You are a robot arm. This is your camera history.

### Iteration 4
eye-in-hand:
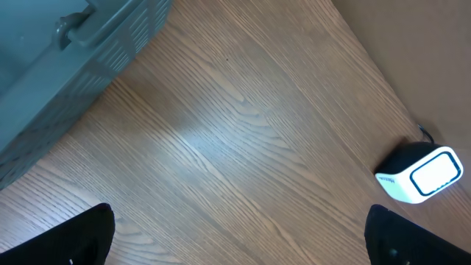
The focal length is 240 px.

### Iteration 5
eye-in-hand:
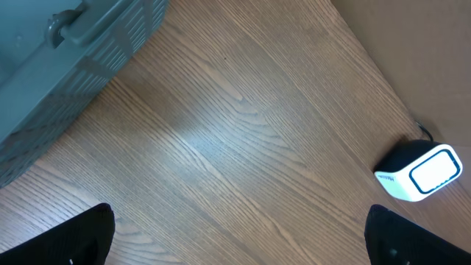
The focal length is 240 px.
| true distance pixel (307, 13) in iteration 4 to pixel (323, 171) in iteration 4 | 30.5 cm |
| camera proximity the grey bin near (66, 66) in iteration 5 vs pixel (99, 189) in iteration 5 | The grey bin near (66, 66) in iteration 5 |
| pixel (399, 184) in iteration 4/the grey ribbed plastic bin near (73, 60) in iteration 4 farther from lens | Pixel (399, 184) in iteration 4 |
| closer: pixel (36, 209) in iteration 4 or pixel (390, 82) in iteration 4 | Pixel (36, 209) in iteration 4 |
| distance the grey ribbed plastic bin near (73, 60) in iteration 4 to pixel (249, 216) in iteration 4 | 39.7 cm |
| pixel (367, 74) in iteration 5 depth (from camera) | 49.0 cm |
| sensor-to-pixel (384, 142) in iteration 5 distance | 51.9 cm |
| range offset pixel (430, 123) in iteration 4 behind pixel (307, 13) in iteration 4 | 7.1 cm |
